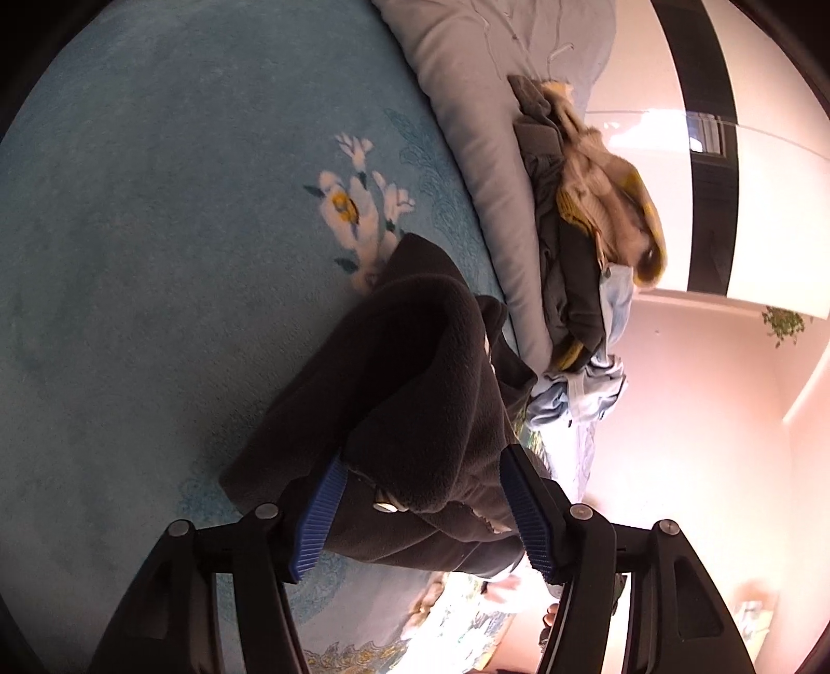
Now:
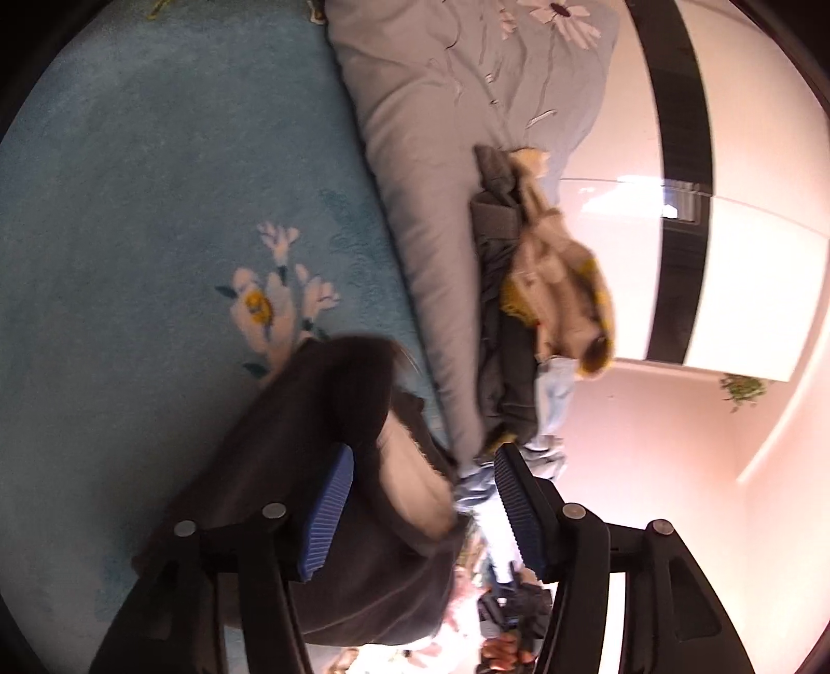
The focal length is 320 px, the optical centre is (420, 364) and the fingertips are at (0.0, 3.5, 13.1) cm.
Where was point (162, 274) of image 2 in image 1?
[250, 173]
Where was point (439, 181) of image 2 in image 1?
[488, 100]
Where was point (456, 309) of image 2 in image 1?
[520, 216]
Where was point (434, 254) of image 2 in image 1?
[495, 164]
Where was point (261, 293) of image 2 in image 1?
[346, 194]
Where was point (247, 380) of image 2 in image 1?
[339, 275]
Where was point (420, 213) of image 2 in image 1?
[478, 127]
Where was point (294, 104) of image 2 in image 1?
[347, 39]
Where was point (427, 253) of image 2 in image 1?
[488, 163]
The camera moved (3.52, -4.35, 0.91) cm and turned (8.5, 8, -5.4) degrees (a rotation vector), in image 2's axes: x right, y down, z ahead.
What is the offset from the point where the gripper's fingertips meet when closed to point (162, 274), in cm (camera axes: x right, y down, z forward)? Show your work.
Same point in image 1: (250, 173)
Lens distortion: too large to triangulate
Estimated depth ~ 12.0 cm
Right of the camera ~ -13.3 cm
Down from the camera ~ -4.7 cm
From the fingertips = (right, down, depth) - fingertips = (-13.3, -4.7, 12.0) - (0.0, 3.5, 13.1) = (-13.3, -8.2, -1.1) cm
Would closing now pinch that exact spot? no
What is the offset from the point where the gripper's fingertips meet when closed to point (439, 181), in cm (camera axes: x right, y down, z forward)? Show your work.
Same point in image 1: (488, 100)
Lens distortion: too large to triangulate
Estimated depth ~ 25.9 cm
Right of the camera ~ 1.8 cm
Down from the camera ~ -16.9 cm
From the fingertips = (right, down, depth) - fingertips = (1.8, -16.9, 25.9) - (0.0, 3.5, 13.1) = (1.8, -20.4, 12.8) cm
Would closing now pinch that exact spot? no
